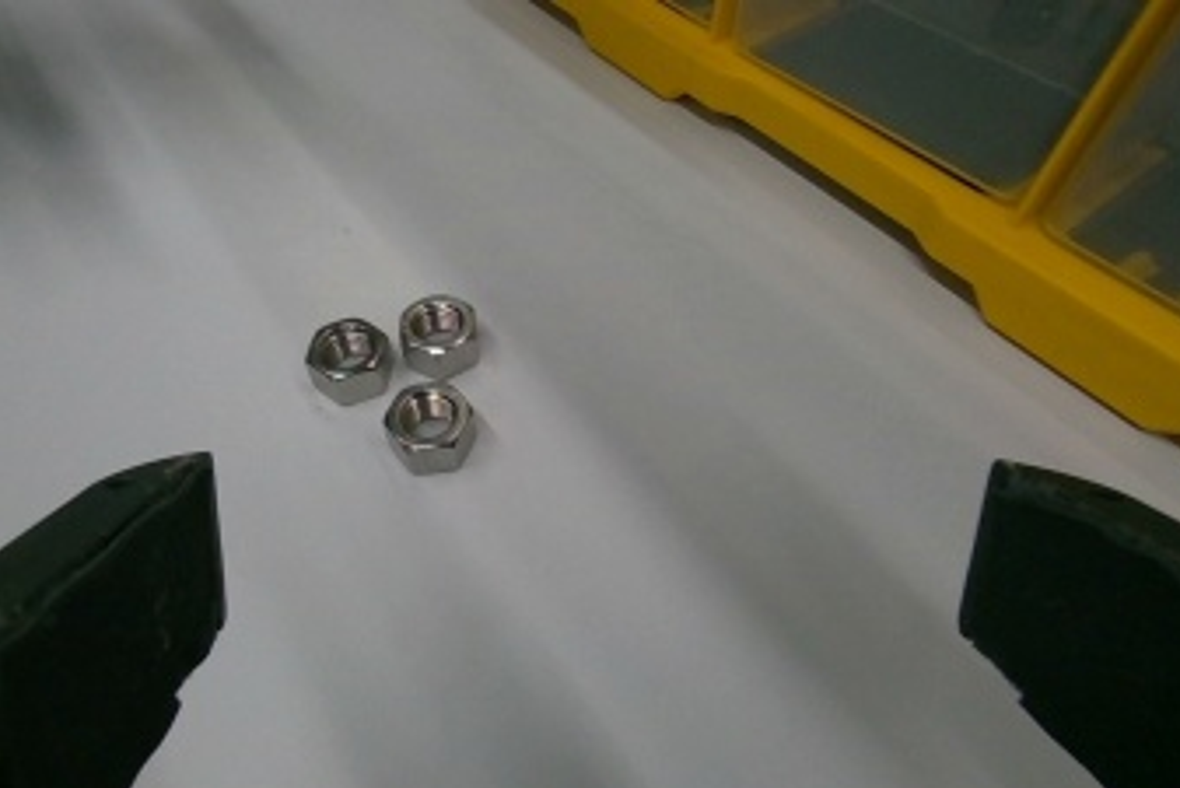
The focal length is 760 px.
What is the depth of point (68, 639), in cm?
6.3
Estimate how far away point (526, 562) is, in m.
0.18
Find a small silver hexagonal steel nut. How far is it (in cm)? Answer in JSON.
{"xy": [428, 415], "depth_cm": 20.6}
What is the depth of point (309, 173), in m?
0.28
